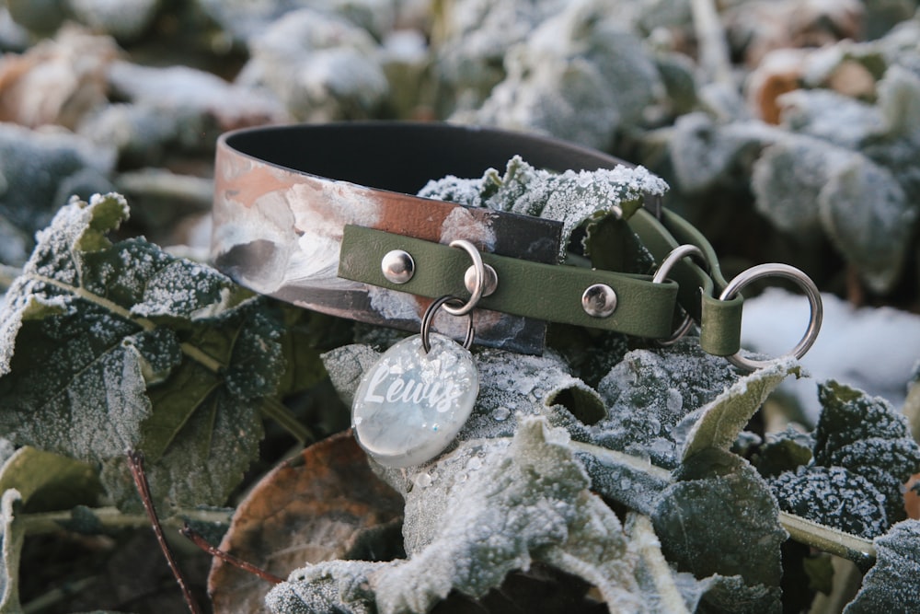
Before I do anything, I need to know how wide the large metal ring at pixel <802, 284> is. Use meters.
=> 0.024 m
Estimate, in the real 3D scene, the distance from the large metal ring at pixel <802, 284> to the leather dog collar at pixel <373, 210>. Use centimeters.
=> 10.5 cm
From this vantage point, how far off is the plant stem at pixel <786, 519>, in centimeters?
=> 29.7 cm
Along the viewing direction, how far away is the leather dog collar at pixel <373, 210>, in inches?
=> 12.3 in
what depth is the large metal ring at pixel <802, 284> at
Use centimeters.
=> 29.7 cm
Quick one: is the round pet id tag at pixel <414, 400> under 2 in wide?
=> Yes
